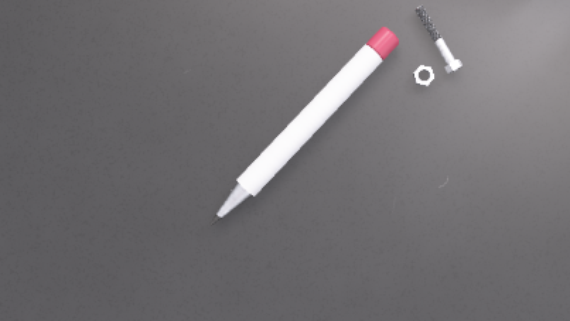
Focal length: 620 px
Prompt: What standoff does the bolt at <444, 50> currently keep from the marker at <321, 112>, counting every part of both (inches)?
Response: About 0.6in.

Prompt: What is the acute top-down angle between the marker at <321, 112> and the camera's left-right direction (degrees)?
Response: About 46 degrees.

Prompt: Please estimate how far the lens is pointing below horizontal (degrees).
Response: About 85 degrees.

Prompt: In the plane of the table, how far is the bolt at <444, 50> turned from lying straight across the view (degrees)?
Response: About 60 degrees.

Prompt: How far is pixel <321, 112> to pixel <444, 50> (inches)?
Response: About 2.9in.

